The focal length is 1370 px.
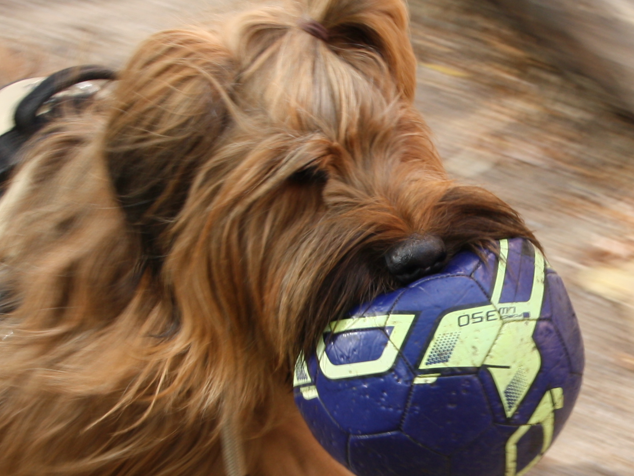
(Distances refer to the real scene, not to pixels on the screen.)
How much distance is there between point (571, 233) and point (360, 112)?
2480 mm

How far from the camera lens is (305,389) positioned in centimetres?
218

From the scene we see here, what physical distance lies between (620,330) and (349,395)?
7.69 feet

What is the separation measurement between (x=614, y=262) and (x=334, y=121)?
244 cm

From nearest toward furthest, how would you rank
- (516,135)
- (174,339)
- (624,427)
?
(174,339) < (624,427) < (516,135)

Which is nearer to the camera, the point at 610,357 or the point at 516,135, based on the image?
the point at 610,357

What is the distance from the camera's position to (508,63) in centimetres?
546

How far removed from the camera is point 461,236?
210 centimetres

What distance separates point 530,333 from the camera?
2.06 meters

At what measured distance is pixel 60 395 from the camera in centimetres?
256

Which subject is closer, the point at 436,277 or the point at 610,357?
the point at 436,277

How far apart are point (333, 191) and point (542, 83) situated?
3286mm

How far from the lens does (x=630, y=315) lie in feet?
14.0

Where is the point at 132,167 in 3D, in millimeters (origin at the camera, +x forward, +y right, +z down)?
(2389, -307, -119)

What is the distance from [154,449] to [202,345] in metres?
0.31

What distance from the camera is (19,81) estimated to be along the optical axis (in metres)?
3.22

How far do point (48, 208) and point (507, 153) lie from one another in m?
2.60

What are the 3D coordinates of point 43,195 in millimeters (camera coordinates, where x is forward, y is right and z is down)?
(2682, -507, -81)

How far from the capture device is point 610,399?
3.99 m

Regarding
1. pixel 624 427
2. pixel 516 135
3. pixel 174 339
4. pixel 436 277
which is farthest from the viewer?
pixel 516 135

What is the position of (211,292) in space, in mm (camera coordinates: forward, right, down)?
(2326, -170, 91)

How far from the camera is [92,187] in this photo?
2.58 m

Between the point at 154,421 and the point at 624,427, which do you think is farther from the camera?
the point at 624,427
